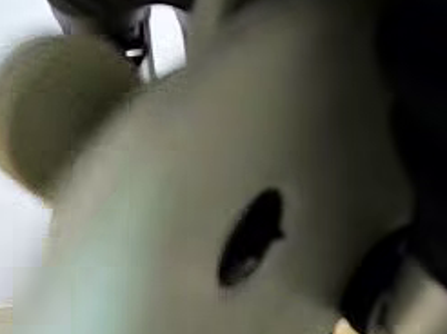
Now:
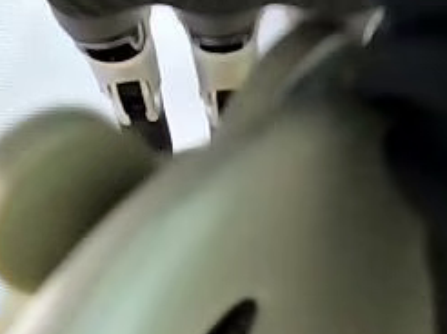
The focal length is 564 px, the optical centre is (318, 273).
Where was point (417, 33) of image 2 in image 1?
on the gripper
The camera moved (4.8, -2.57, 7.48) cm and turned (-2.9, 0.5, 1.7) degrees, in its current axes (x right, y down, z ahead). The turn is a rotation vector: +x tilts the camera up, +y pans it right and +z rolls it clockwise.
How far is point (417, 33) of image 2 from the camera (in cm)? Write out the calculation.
In image 1: it moves with the camera, so can't triangulate
Depth ≈ 5.5 cm
